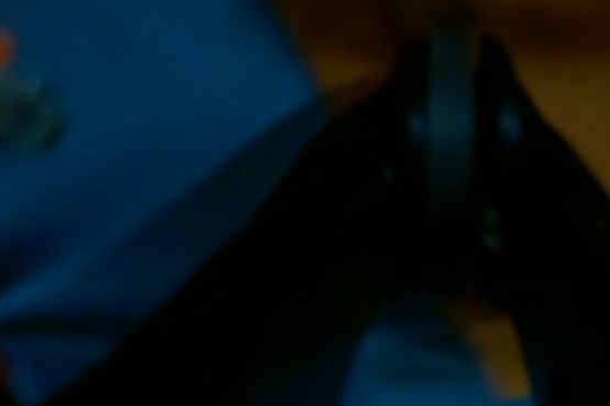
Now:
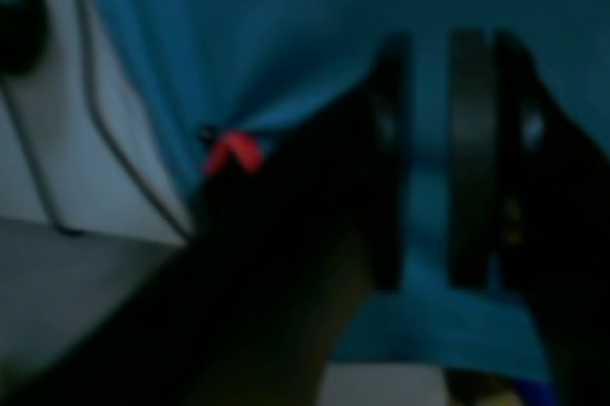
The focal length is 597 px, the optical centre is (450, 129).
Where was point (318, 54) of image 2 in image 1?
[43, 241]
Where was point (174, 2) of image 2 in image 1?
out of view
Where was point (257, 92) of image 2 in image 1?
out of view
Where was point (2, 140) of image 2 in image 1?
out of view
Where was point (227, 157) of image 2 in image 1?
out of view
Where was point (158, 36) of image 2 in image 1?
out of view
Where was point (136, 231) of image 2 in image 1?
out of view
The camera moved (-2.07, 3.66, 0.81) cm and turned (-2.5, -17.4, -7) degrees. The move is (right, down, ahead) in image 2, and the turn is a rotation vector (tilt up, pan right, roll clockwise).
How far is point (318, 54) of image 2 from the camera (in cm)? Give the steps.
Match in image 1: (43, 241)
Lens distortion: small
Without the rotation = (43, 241) rotated by (2.5, 17.4, 7) degrees = (263, 168)
Disparity in y = 168 - 54 = 114 px
Pixels from centre = 168 - 129 = 39 px
Depth = (focal length * move down - pixels from centre * move ahead) / disparity = (597 * 3.66 - 39 * 0.81) / 114 = (2185.02 - 31.59) / 114 = 2153.43 / 114 = 18.9 cm
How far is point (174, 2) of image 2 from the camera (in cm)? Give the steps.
Match in image 1: out of view, so can't triangulate
Estimated depth ≈ 21.8 cm
